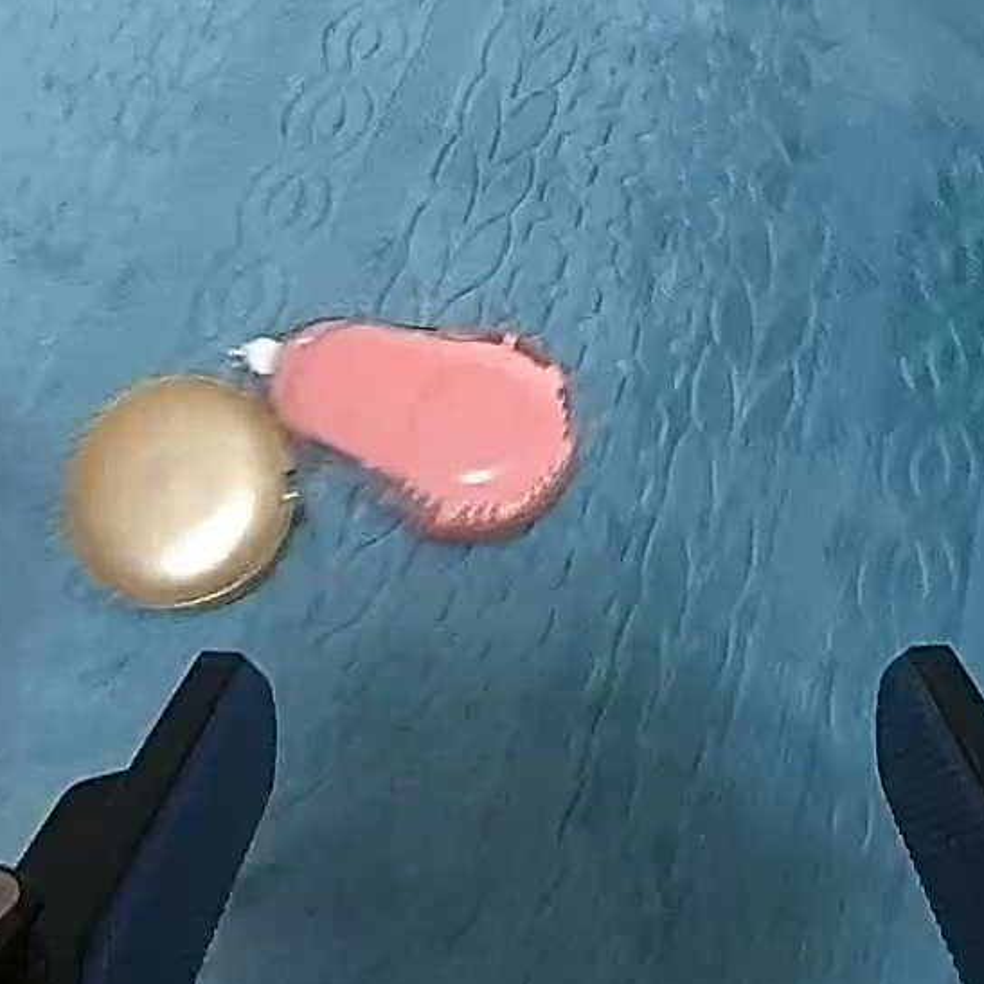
To crop this photo so the pink correction tape is cut out but the gold compact stays in, which side should be trimmed: right or left?
Right
With x set to the gold compact's center column, would img[:, :x] contain the pink correction tape's center?
No
